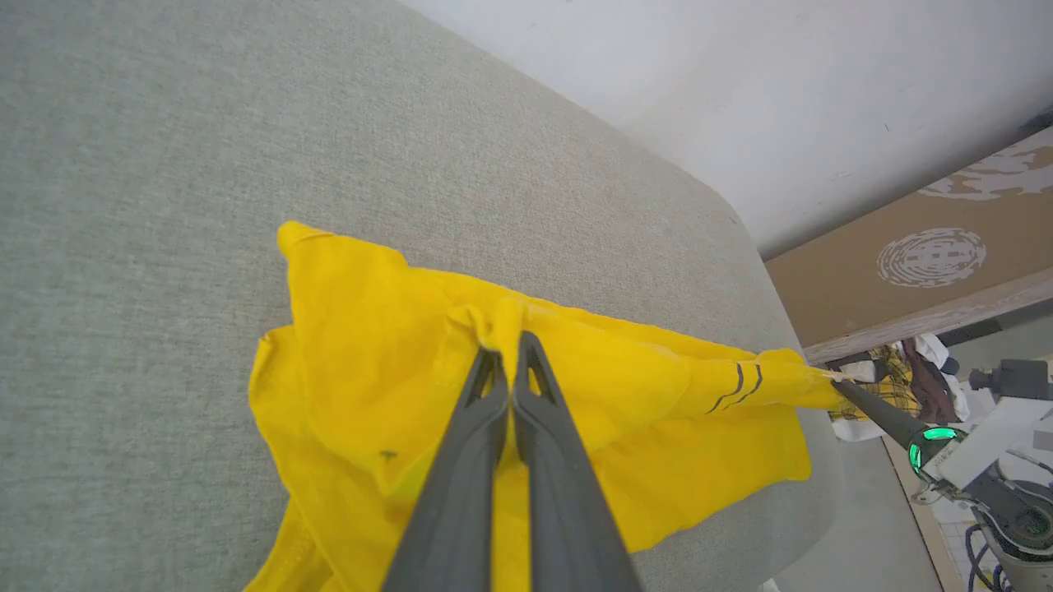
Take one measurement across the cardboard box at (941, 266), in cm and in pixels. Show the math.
Real span ≈ 29.7 cm
Edges: (907, 195), (968, 322)
Span in pixels = sqrt((968 - 907)^2 + (322 - 195)^2) = 141 px
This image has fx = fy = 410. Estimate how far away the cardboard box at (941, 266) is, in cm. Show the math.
Depth = focal length * real span / span in pixels = 410 * 29.7 / 141 = 86.4 cm
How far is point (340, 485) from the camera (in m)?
0.138
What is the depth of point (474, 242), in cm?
23.6
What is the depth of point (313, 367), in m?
0.140
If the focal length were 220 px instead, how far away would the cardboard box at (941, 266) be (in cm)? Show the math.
Depth = focal length * real span / span in pixels = 220 * 29.7 / 141 = 46.3 cm
